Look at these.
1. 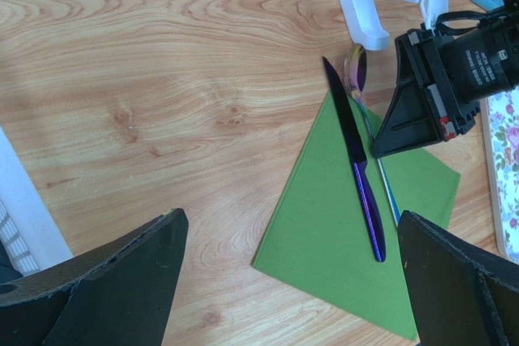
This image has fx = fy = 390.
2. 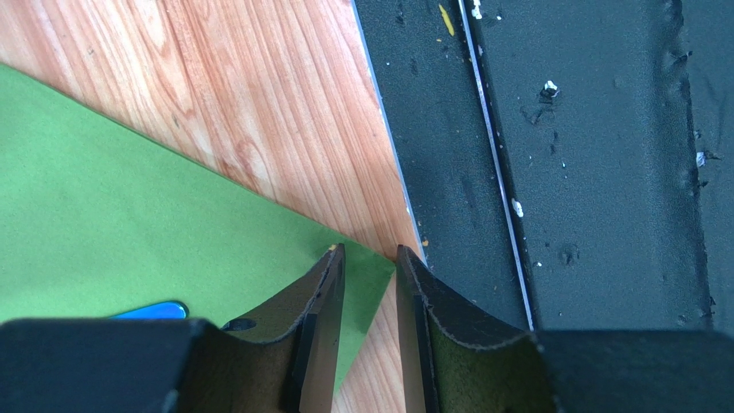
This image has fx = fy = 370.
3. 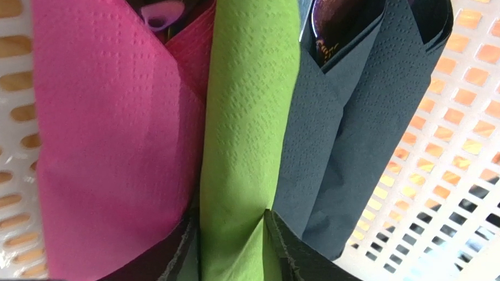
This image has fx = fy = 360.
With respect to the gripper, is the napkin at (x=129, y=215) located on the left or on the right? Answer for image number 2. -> left
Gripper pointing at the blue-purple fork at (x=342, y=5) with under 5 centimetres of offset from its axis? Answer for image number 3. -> nope
